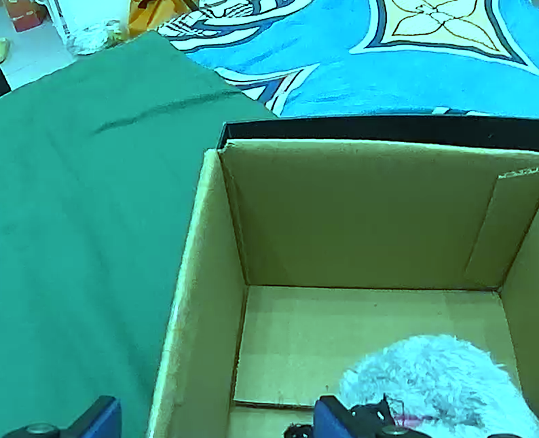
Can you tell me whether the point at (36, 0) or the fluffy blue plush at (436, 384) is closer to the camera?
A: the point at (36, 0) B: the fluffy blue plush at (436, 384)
B: the fluffy blue plush at (436, 384)
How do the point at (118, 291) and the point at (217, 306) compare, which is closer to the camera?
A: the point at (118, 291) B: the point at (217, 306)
B: the point at (217, 306)
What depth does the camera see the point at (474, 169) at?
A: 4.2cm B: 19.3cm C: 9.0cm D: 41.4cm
B: 19.3cm
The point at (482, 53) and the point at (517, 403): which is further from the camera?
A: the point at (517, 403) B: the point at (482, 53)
B: the point at (482, 53)
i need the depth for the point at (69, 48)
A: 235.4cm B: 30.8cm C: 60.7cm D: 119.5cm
D: 119.5cm
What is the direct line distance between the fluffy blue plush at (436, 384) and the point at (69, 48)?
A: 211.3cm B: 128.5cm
B: 128.5cm
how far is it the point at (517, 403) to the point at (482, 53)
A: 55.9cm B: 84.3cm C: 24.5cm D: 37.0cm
D: 37.0cm
